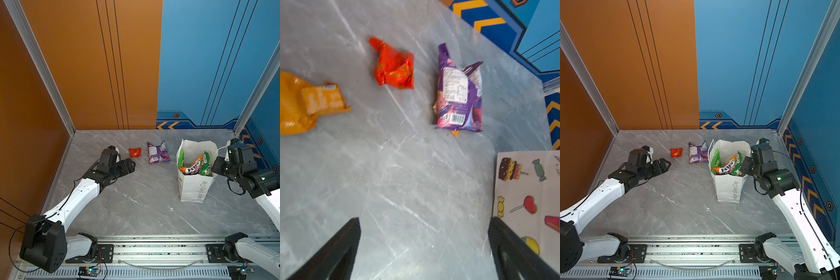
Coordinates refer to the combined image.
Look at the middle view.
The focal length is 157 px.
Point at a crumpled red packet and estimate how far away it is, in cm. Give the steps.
Position in the image: (395, 66)
Endpoints: (376, 63), (413, 63)
Apparent span = 413 - 376 = 37 px
Actual span ≈ 6.1 cm
Distance from the camera = focal length * actual span / apparent span = 157 * 6.1 / 37 = 25.9 cm
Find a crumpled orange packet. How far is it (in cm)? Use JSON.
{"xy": [304, 101], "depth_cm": 18.8}
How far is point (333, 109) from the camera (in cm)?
20.4
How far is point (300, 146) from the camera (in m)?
0.192
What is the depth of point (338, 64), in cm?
23.2
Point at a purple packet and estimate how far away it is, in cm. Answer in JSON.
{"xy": [456, 97], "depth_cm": 29.4}
